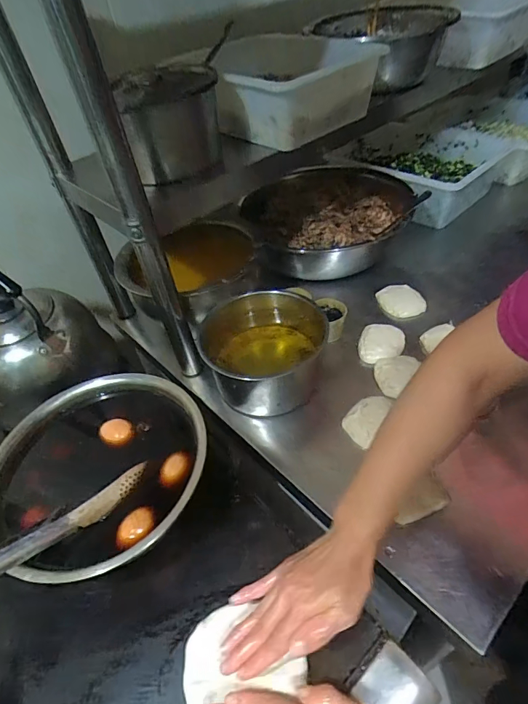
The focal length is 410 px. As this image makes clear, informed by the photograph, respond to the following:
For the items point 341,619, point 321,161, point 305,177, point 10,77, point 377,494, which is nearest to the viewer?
point 341,619

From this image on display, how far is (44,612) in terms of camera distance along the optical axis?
474 mm

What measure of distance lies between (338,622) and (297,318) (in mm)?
455

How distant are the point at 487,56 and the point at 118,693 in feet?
3.847

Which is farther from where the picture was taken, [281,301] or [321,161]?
[321,161]

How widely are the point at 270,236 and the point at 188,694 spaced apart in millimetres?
714

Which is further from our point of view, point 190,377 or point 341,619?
point 190,377

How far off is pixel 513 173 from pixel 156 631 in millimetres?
1226

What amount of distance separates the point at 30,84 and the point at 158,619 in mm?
736

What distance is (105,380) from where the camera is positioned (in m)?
0.599

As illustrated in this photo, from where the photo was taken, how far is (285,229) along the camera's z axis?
0.845 m

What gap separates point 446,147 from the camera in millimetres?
1091

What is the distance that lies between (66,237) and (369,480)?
87.5cm

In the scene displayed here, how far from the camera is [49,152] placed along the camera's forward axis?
65.3 cm

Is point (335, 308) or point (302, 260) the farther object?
point (302, 260)

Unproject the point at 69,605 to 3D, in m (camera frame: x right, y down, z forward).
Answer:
(-0.225, 0.293, 0.475)

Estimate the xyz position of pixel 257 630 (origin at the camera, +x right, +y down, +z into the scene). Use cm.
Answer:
(-0.6, 26.5, 39.2)

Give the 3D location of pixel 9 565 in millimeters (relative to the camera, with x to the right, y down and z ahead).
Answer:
(-253, 212, 409)

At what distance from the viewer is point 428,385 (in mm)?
399

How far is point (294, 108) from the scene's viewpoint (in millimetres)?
560

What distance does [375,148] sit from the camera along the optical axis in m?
1.151

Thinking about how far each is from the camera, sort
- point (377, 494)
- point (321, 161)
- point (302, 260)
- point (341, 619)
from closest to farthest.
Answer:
point (341, 619)
point (377, 494)
point (302, 260)
point (321, 161)

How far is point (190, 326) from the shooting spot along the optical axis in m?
0.702
